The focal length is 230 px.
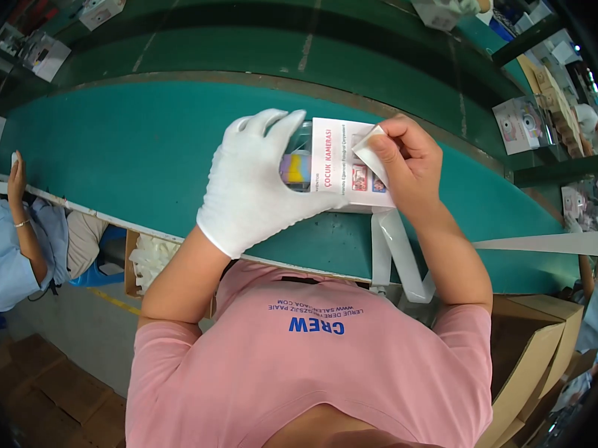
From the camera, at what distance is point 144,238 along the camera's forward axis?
699 mm

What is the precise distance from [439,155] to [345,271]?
0.846ft

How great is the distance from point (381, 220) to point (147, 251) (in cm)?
80.5

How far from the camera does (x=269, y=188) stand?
0.208 metres

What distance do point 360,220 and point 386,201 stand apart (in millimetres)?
148

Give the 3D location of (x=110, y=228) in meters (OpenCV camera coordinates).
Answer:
(-0.697, 0.020, 0.638)

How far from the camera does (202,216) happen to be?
216mm

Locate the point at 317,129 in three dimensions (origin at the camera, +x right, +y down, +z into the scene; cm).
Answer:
(2.1, -10.4, 23.5)

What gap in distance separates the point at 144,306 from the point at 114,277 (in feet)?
2.659

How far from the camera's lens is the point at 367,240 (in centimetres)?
38.9

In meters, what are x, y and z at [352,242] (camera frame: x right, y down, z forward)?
(0.092, 0.031, 0.386)

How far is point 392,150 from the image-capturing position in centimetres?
18.7

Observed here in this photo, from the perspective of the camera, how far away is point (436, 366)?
18.1 cm

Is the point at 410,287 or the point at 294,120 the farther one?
the point at 410,287

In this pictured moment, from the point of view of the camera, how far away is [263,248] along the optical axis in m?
0.373

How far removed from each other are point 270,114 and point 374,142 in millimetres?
113

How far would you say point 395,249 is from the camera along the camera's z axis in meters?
0.333

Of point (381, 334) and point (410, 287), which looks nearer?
point (381, 334)

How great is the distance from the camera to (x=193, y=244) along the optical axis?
9.27 inches

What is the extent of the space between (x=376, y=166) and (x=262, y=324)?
20.0 cm
